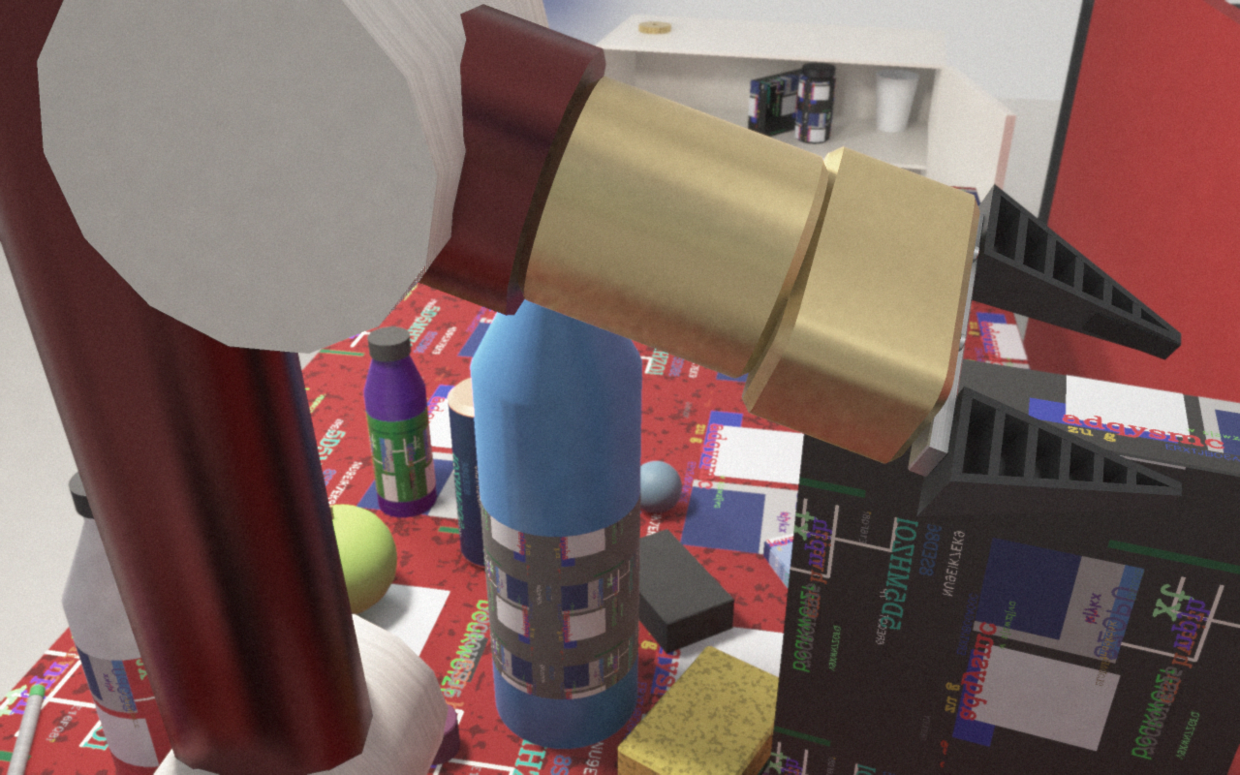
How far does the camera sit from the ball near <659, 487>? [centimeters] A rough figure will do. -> Somewhere near 81 cm.
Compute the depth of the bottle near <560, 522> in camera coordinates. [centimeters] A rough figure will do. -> Roughly 55 cm.
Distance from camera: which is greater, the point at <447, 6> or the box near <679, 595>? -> Farther: the box near <679, 595>
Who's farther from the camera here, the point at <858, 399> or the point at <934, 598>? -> the point at <934, 598>
